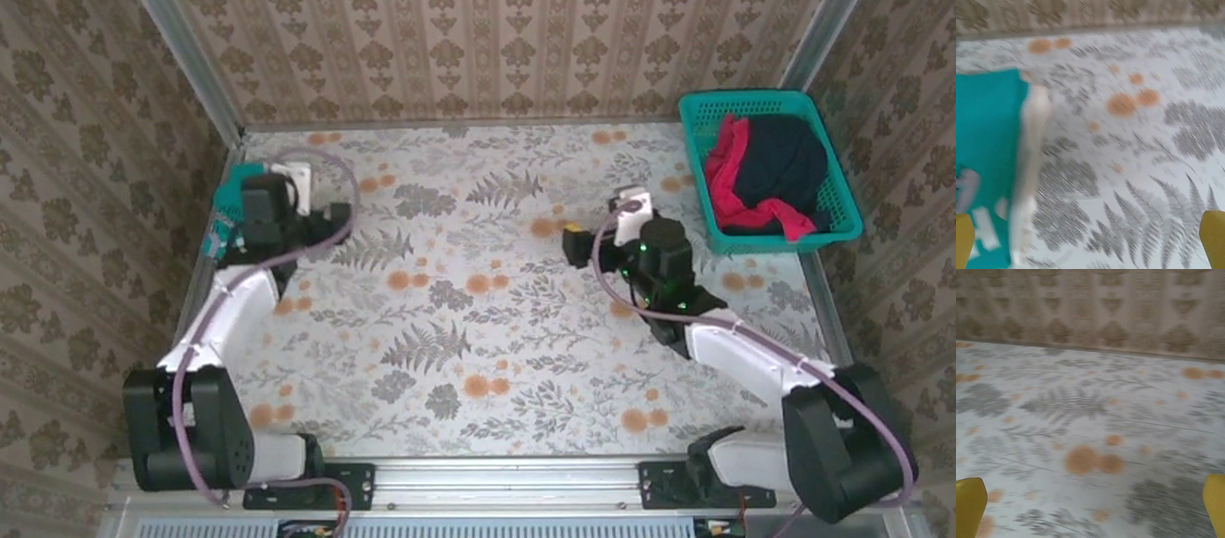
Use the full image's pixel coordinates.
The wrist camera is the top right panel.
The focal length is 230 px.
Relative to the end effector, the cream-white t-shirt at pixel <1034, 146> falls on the left.
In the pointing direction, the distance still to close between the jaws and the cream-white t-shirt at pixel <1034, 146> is 7 in.
